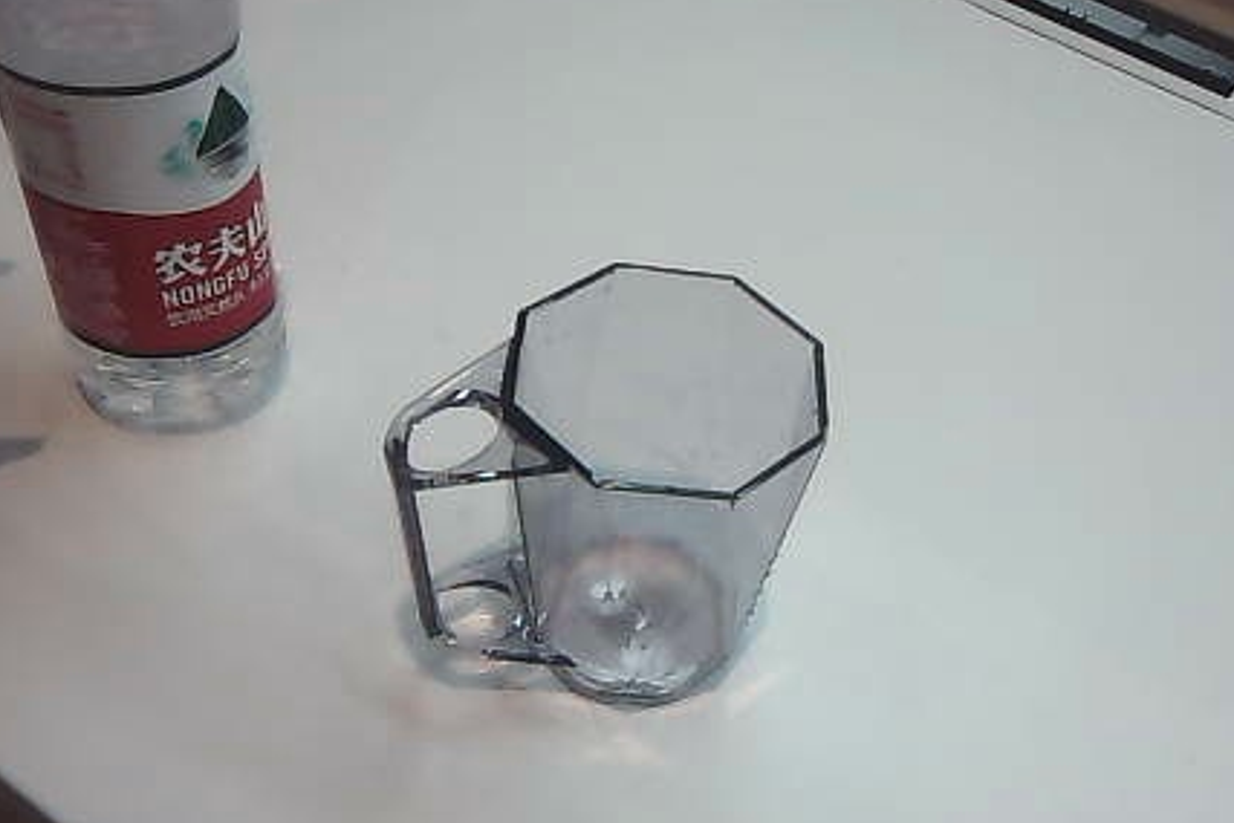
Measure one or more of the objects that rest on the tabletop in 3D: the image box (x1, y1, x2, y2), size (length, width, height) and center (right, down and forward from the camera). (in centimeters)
1. clear plastic mug: [384, 263, 829, 705]; [10.0, 7.1, 10.4]; [-0.4, 2.6, 35.3] cm

